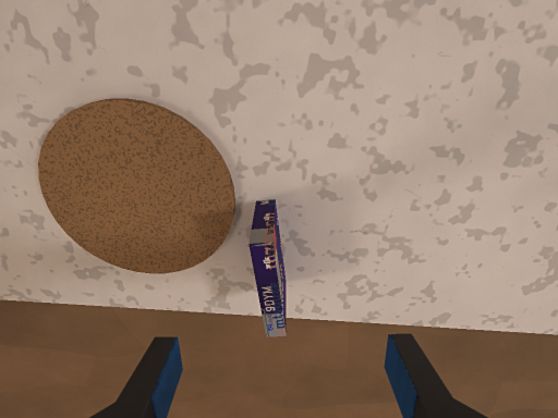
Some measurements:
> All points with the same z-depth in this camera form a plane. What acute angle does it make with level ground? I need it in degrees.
29°
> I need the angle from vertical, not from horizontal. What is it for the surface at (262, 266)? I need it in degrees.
90°
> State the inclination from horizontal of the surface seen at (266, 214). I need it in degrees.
90°
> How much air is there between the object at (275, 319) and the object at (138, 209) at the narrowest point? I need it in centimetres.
1.1 cm
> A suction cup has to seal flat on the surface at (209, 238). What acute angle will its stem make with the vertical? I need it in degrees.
0°
